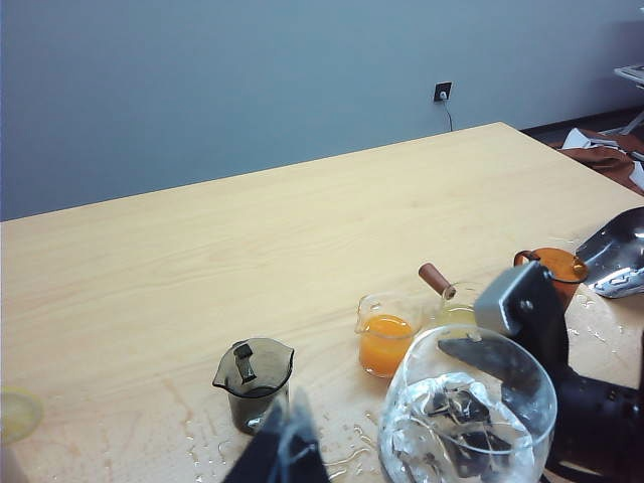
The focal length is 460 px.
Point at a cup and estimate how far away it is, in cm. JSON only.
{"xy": [470, 410], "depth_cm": 21.1}
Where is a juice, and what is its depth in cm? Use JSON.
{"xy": [385, 341], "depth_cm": 41.6}
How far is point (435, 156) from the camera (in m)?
0.816
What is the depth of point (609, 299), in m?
0.532
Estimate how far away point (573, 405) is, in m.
0.281
